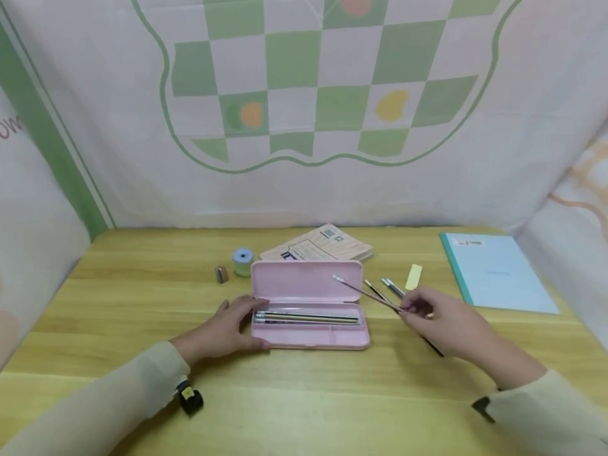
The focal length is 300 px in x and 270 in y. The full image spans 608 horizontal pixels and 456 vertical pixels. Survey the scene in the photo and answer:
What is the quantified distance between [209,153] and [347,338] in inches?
18.17

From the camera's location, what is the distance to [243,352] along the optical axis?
0.516 m

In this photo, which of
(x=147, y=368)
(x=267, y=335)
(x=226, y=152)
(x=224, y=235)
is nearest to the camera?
(x=147, y=368)

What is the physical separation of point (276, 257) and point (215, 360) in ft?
0.900

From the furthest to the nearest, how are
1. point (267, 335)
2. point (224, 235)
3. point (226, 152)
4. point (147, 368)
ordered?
point (224, 235) > point (226, 152) > point (267, 335) > point (147, 368)

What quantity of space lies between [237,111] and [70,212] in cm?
44.7

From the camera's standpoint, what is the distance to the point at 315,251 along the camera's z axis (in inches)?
27.40

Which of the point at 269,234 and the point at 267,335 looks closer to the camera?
the point at 267,335

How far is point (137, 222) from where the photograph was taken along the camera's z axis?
725 millimetres

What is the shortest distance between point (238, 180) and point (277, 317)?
1.077 feet

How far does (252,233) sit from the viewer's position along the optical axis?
767 millimetres

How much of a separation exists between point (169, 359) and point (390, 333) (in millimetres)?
374

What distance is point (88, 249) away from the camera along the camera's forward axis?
0.677 meters

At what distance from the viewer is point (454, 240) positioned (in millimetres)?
750

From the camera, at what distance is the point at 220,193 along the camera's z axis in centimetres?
67.5

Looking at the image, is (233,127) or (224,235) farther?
(224,235)

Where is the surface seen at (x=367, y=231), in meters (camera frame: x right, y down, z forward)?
(0.153, 0.011, 0.789)

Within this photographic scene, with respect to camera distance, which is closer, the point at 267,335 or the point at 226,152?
the point at 267,335

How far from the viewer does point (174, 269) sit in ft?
2.111

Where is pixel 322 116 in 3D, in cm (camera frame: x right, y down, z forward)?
(3.1, -22.1, 55.3)

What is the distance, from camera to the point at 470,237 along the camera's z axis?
2.492 feet

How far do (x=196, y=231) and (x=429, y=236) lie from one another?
0.568 metres

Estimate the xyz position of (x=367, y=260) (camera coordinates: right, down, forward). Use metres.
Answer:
(0.135, 0.078, 0.694)
